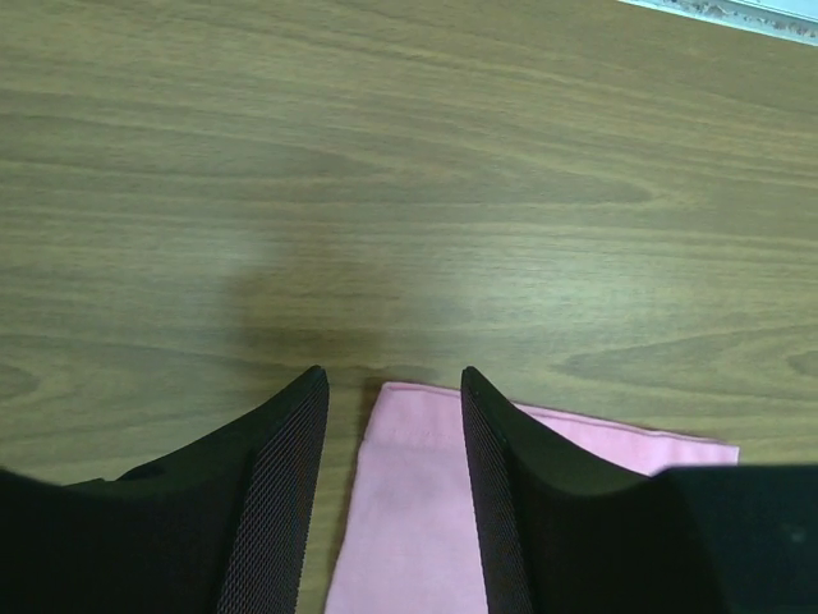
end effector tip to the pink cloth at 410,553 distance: 9 centimeters
